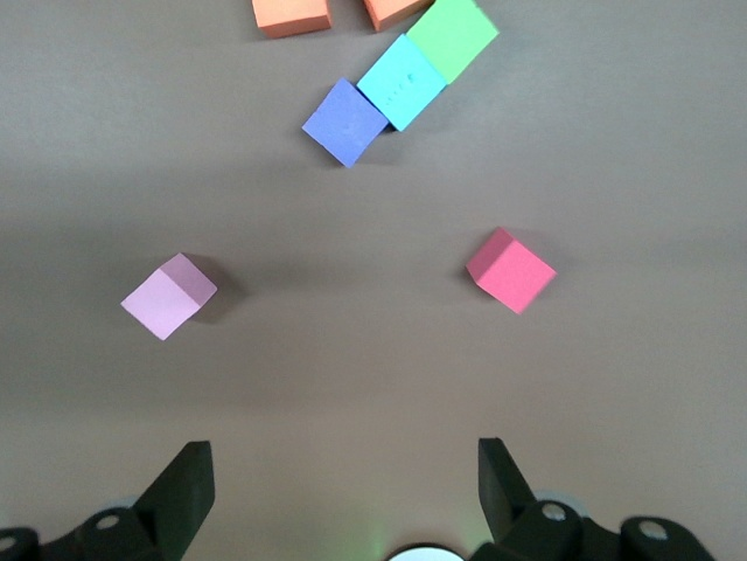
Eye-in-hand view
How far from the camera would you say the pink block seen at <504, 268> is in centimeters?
46.6 cm

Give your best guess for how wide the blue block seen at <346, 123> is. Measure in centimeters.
5.6 cm

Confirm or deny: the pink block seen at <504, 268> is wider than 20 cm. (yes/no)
No

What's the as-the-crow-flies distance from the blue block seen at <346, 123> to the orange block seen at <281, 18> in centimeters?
10.2 cm

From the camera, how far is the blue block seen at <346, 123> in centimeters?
41.8 cm

